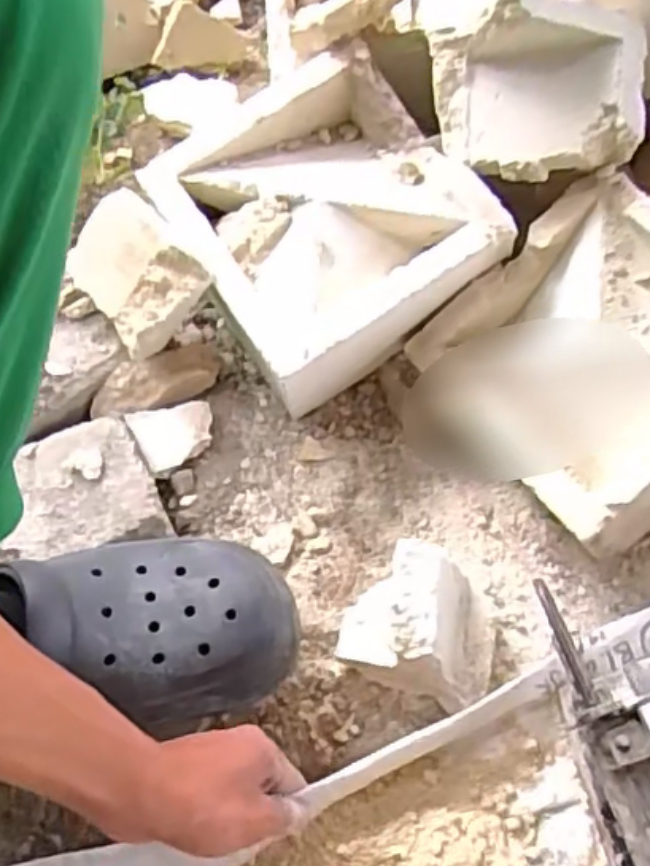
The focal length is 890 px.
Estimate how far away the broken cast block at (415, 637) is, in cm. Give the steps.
Edges: (345, 611), (491, 678)
Physical size ≈ 10.4 cm
Apparent size = √((491 - 345)² + (678 - 611)²) = 161 px
Depth = focal length · physical size / apparent size = 890 · 10.4 / 161 = 57.5 cm
